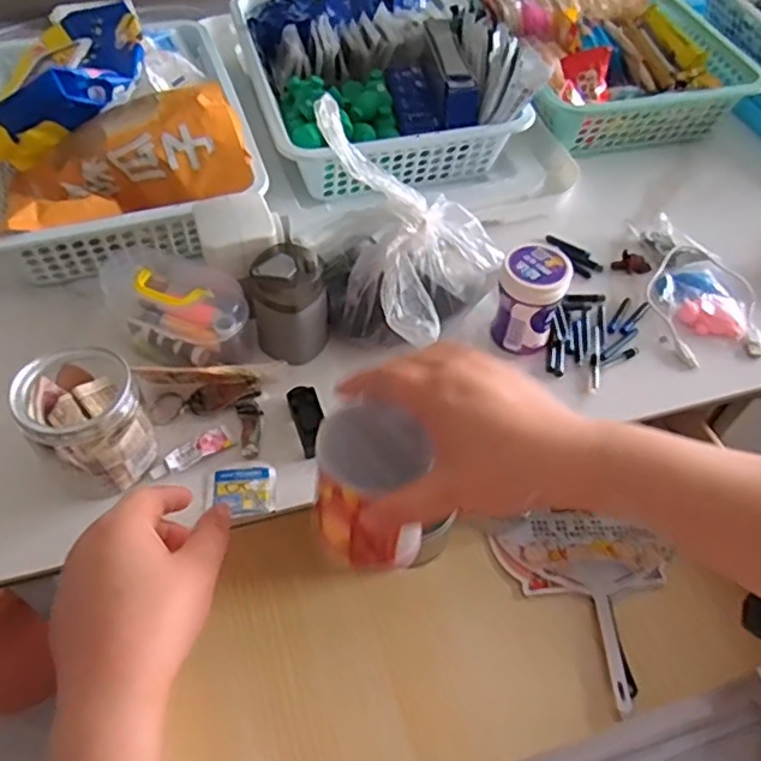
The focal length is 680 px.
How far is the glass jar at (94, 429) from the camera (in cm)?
47.5
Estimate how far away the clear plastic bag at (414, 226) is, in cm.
53.8
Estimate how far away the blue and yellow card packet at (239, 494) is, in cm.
48.9
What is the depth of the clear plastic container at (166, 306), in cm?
54.8
